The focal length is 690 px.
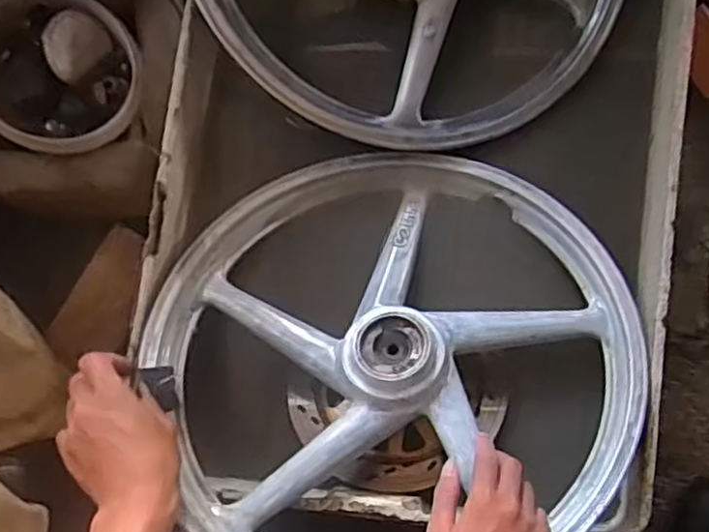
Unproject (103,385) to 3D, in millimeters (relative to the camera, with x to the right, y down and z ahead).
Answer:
(-188, 95, 555)

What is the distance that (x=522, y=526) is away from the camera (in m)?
0.489

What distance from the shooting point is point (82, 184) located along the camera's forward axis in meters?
0.738

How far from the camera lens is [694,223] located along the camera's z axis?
0.710 meters

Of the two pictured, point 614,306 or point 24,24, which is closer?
point 614,306

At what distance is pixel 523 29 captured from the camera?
115.4 cm

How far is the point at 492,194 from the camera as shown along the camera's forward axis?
2.301 feet

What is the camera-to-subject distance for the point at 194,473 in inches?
23.44

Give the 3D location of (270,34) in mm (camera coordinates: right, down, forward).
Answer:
(-92, -268, 892)

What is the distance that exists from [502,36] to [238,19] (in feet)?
1.976

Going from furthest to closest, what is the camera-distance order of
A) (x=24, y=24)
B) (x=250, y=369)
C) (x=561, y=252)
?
(x=250, y=369) > (x=24, y=24) > (x=561, y=252)

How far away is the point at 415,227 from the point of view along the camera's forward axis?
0.698 m

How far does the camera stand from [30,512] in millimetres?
626

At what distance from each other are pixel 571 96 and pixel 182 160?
452 mm

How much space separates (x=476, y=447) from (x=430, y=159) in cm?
30.7

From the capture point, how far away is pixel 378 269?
0.686 m

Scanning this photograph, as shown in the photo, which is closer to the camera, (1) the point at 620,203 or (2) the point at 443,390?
(2) the point at 443,390

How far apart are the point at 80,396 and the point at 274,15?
0.521 meters

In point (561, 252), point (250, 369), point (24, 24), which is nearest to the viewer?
point (561, 252)

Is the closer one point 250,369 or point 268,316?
point 268,316

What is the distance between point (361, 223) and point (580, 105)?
32.1 cm

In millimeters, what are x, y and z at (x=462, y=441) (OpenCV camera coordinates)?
(94, 151, 575)

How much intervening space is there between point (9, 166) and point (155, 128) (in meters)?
0.142
